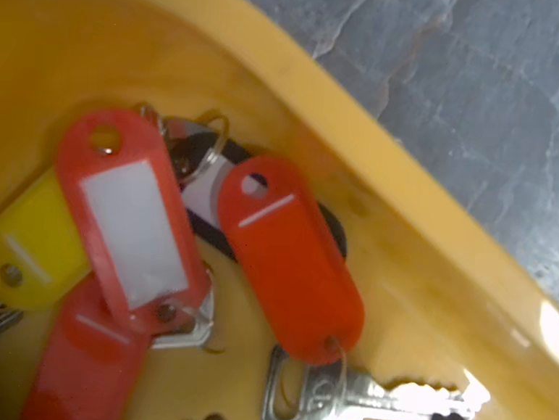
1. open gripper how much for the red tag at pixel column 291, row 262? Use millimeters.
~22 mm
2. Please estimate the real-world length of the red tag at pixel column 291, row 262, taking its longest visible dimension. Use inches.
~1.9 in
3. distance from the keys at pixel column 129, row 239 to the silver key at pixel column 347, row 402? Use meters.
~0.064 m
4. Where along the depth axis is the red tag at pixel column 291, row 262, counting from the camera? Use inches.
~4.4 in
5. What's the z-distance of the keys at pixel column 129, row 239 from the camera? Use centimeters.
~10.4 cm
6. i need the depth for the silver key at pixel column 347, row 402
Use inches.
~4.7 in
